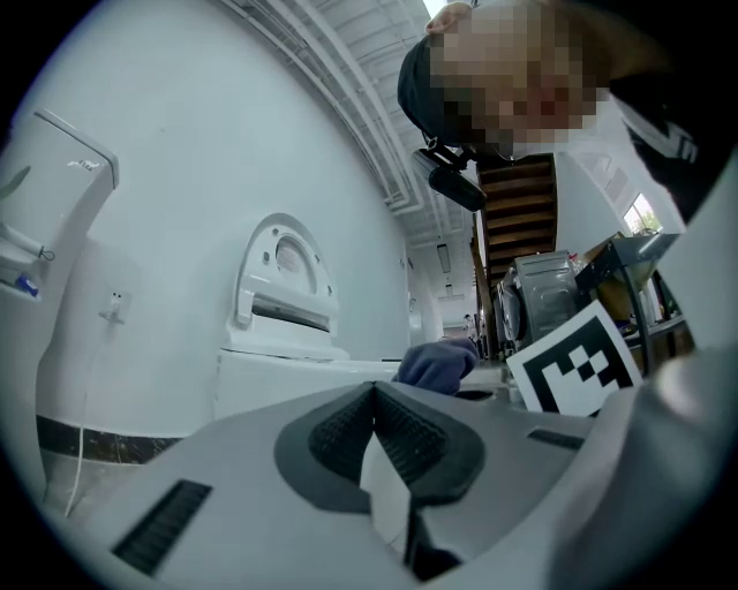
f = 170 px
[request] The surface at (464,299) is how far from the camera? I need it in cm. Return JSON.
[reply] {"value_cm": 427.3}
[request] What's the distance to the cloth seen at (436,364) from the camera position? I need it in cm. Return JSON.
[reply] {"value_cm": 14.6}
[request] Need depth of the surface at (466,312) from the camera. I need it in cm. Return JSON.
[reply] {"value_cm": 410.9}
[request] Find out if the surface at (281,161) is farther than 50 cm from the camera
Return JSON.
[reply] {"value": true}
